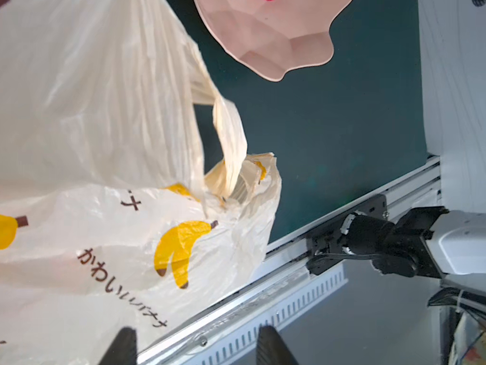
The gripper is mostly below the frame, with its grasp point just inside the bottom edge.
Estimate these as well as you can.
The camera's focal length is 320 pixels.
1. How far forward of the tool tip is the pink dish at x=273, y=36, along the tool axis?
36.0 cm
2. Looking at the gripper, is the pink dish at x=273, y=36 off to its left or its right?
right
